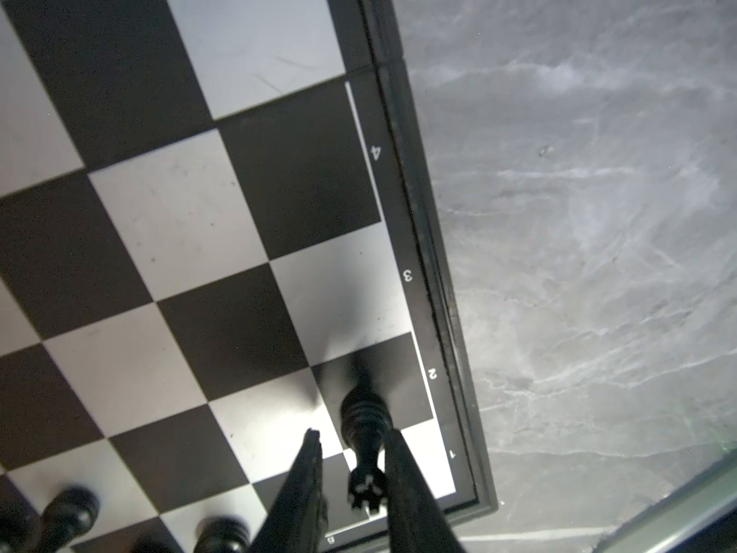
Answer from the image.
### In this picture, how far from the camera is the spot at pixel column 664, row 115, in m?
Around 0.116m.

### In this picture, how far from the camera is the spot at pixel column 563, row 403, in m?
Around 0.149m.

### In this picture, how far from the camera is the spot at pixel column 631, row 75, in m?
Around 0.110m.

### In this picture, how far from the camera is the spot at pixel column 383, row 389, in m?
Around 0.109m.

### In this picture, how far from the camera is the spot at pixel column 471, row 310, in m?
Around 0.128m.

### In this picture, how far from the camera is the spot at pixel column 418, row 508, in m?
Around 0.066m.

